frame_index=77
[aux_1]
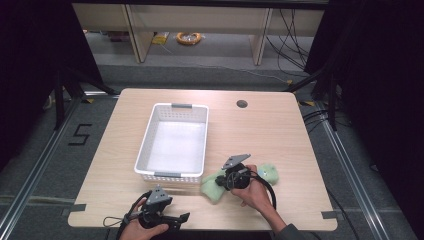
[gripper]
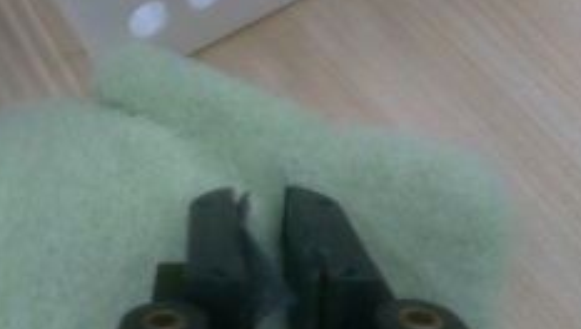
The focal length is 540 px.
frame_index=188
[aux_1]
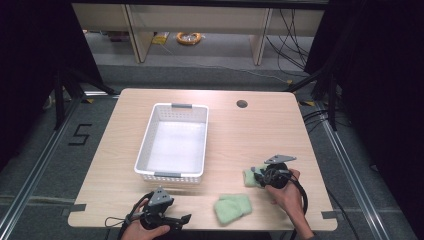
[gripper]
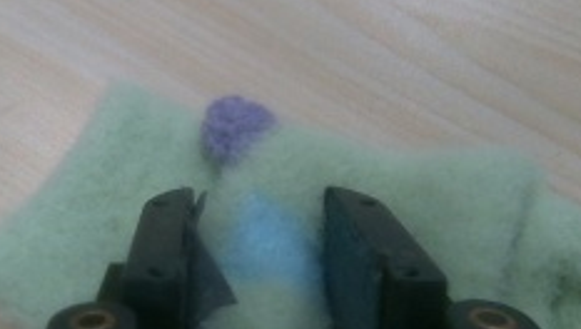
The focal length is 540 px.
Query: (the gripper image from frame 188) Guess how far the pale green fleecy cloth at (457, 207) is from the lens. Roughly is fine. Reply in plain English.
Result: In camera coordinates, the pale green fleecy cloth at (457, 207) has a depth of 0.10 m.
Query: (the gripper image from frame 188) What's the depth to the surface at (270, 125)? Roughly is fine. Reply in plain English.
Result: Relative to the camera, the surface at (270, 125) sits at a depth of 0.12 m.
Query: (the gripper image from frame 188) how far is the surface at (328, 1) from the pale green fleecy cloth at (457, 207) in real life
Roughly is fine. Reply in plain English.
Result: The distance of the pale green fleecy cloth at (457, 207) from the surface at (328, 1) is about 0.08 m.
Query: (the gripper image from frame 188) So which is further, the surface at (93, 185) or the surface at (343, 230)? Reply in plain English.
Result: Of the surface at (93, 185) and the surface at (343, 230), the one with the larger depth is the surface at (93, 185).
